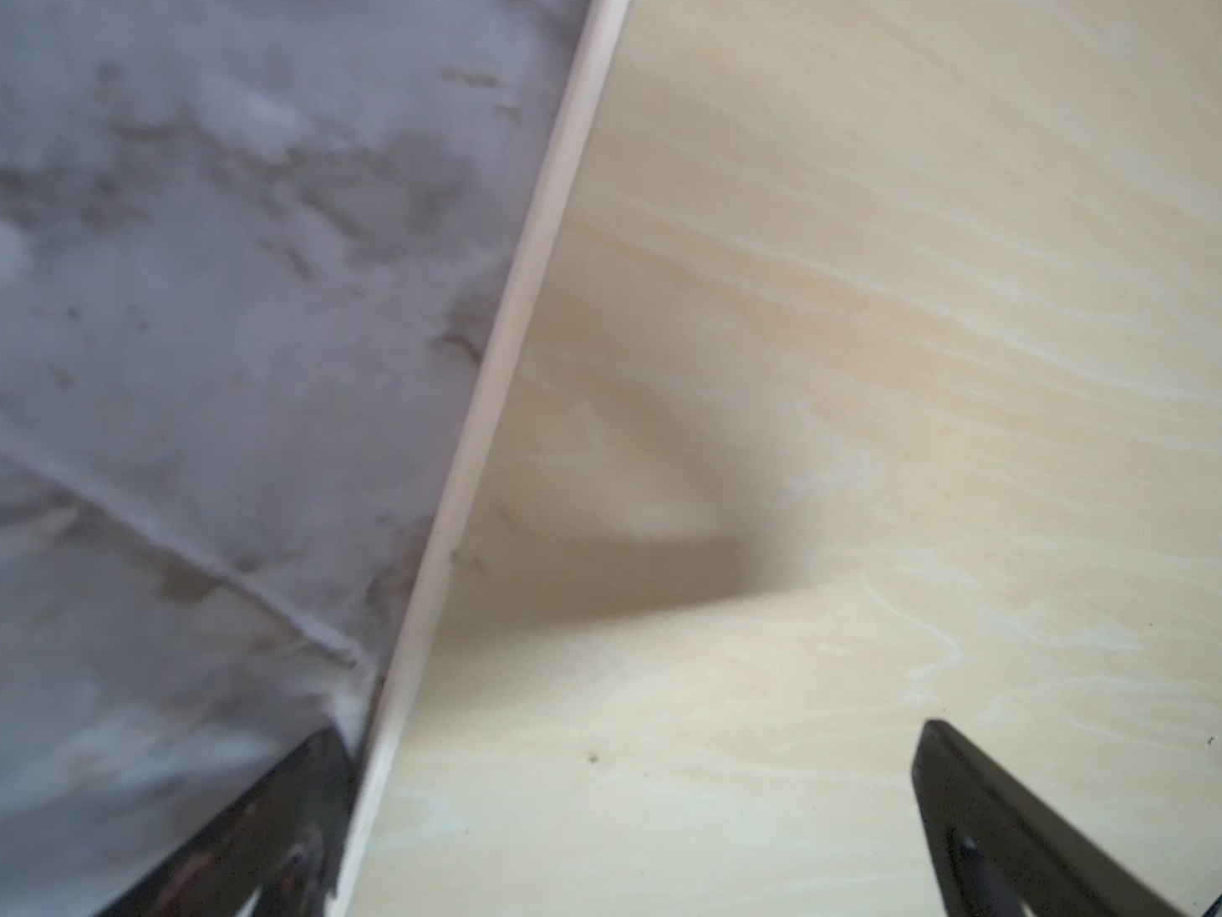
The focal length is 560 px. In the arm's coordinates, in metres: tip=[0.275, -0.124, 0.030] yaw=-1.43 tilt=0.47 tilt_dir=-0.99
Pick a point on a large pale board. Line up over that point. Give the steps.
Large pale board: at (974, 427)
Going straight down, the gripper lands at: (595, 685)
Error right in the image ≈ 0.095 m
Error up in the image ≈ 0.040 m
Image right, in the arm's axes = (cos(yaw), sin(yaw)) = (cos(-1.43), sin(-1.43)) = (0.140, -0.990)
Image up, in the arm's axes = (-sin(yaw), cos(yaw)) = (0.990, 0.140)
Move = error right × image right + error up × image up = 0.095 × (0.140, -0.990) + 0.040 × (0.990, 0.140) = (0.053, -0.088) m
New position = tip + move = (0.275, -0.124) + (0.053, -0.088) = (0.328, -0.212) m
Length of the move = √(0.053² + (-0.088)²) = 0.103 m
Lined up before moving (within 0.02 m)? 0.103 ≥ 0.02, so no
